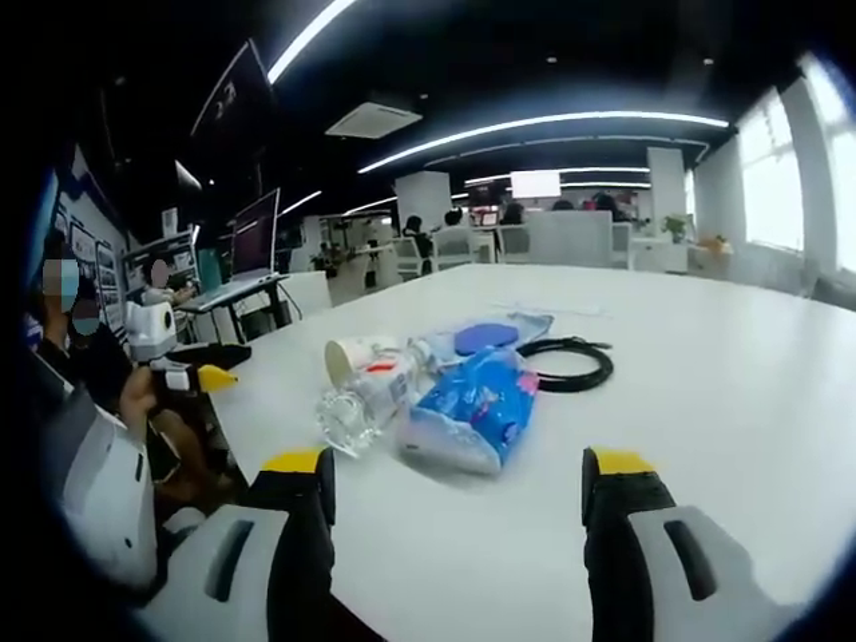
**When the packet seen at [468, 412] is moved over to the flat blue pouch seen at [492, 333], does it end up farther from the camera or closer to it?**
farther

**Estimate the width of the bottle seen at [364, 401]: is it below 100 mm?**
yes

**Which way does the flat blue pouch seen at [492, 333] need to move relative to the camera to reach the bottle seen at [364, 401], farther or closer?**
closer

